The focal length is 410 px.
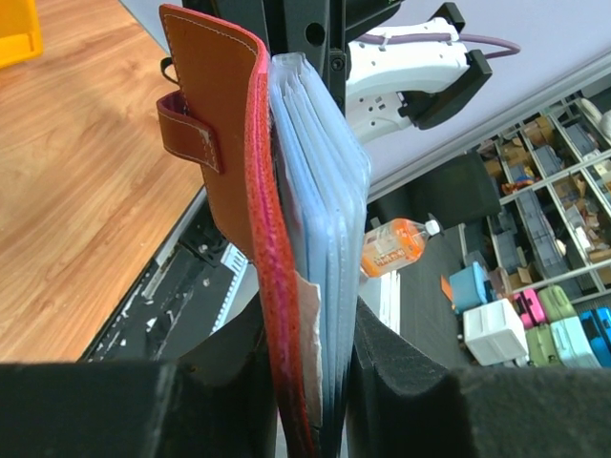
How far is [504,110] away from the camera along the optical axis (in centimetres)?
78.6

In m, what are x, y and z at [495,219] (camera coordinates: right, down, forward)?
(2.439, -0.116, 5.190)

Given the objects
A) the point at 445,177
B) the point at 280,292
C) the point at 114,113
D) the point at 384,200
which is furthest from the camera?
the point at 445,177

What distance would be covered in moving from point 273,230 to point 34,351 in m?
0.425

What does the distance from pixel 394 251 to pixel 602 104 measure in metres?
5.658

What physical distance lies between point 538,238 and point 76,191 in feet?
16.670

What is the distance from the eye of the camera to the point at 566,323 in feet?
11.964

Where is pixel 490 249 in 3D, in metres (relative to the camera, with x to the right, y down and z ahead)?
(2.271, 0.252, 4.983)

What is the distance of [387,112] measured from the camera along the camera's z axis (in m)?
0.507

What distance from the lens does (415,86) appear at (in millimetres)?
417

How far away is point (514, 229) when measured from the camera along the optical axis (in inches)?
197.49

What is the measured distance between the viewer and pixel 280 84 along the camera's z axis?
97 mm

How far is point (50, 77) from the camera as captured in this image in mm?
541

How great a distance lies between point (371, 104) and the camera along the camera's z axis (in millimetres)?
509

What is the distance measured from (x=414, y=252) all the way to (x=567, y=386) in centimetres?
90.2

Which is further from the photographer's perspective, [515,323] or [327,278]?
[515,323]

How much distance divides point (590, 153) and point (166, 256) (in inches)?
222.24

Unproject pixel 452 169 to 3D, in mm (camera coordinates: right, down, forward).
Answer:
(1018, -414, 2834)

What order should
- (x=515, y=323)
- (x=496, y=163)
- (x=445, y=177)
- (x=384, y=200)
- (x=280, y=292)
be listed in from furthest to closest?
(x=496, y=163) → (x=515, y=323) → (x=445, y=177) → (x=384, y=200) → (x=280, y=292)

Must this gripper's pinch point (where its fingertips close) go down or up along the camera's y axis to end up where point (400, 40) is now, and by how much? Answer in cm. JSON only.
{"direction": "up", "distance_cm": 19.7}

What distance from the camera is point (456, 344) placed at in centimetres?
362.2

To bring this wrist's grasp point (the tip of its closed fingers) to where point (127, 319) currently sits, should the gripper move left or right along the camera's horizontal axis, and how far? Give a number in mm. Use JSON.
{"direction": "left", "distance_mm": 210}

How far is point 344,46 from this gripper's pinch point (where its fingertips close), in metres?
0.124

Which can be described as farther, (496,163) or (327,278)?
(496,163)

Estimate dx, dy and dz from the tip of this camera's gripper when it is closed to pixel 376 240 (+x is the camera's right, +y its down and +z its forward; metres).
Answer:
(0.159, 0.007, 0.787)

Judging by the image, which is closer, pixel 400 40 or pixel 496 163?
pixel 400 40

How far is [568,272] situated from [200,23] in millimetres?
4910
